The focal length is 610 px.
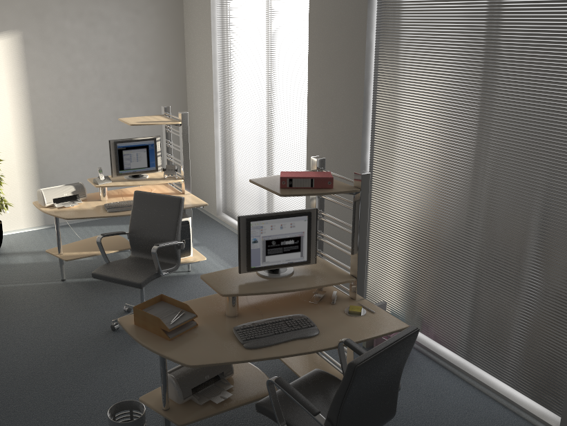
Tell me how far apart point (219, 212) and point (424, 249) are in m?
3.58

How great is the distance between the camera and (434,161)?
14.6 ft

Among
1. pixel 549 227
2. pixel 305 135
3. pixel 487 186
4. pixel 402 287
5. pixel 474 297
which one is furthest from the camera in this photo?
pixel 305 135

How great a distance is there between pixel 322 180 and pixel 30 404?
2.46 m

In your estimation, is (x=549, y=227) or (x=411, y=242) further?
(x=411, y=242)

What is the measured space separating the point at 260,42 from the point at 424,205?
2.66 meters

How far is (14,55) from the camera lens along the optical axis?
6698mm

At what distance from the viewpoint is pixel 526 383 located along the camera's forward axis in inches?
160

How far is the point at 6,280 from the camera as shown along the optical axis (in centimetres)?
592

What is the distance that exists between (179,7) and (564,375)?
19.5ft

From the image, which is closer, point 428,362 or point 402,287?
point 428,362

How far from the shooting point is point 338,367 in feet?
14.9

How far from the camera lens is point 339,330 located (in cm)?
357

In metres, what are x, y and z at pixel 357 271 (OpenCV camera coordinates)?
(0.46, 0.37, 3.88)

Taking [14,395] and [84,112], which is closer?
[14,395]

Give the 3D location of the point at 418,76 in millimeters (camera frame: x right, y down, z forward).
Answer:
(968, -983, 4443)

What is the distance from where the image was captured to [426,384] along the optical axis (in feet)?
14.3

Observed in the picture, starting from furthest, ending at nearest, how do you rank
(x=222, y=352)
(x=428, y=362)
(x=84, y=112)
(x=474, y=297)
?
(x=84, y=112), (x=428, y=362), (x=474, y=297), (x=222, y=352)

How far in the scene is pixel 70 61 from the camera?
7.03 meters

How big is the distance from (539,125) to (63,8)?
5.42m

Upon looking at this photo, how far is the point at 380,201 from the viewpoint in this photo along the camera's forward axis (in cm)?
502

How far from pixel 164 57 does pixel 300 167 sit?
2.76 metres

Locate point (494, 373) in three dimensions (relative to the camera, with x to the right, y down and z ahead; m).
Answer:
(1.45, 1.10, 4.29)
